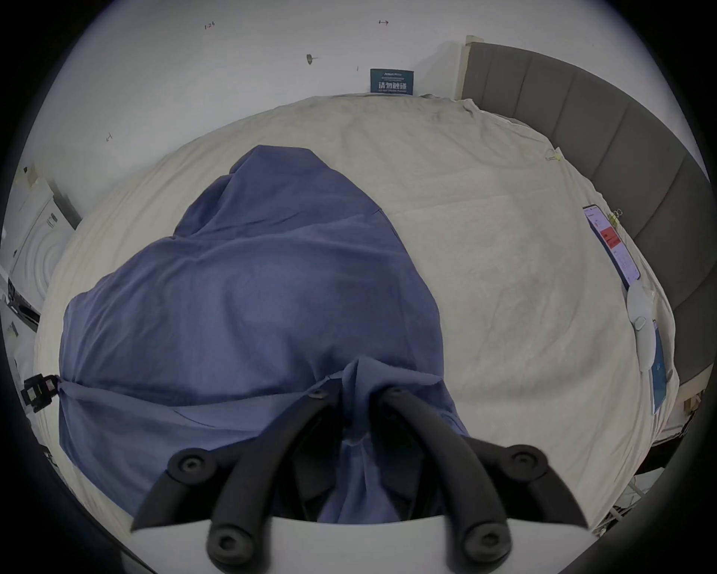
I need the actual distance from the spot at pixel (213,142) to the spot at pixel (422,459), not the on-screen one. Answer in a sentence.
Answer: That's roughly 68.8 centimetres.
Estimate the true distance between the spot at pixel (362,408) and the spot at pixel (346,304). Answer in a sentence.
Answer: My estimate is 7.0 centimetres.
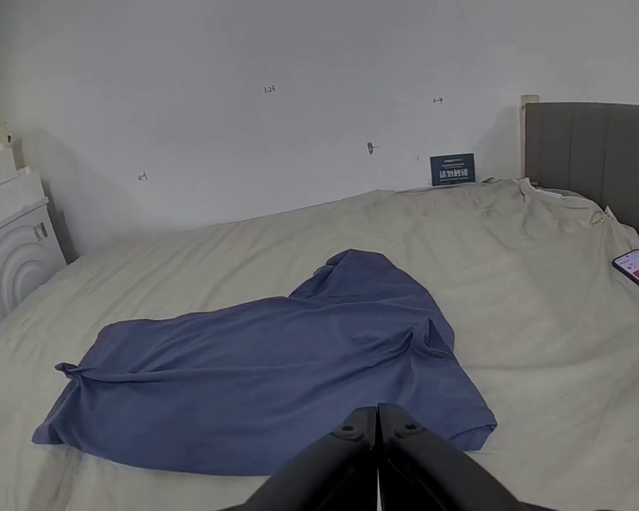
I need the actual distance from the spot at pixel (279,178) to the spot at pixel (626,293), not the on-screen one. Answer in a sentence.
Answer: That's roughly 114.5 centimetres.
Estimate the true distance between the spot at pixel (359,432) and the spot at pixel (327,351). Answer in a sentence.
Answer: My estimate is 33.1 centimetres.
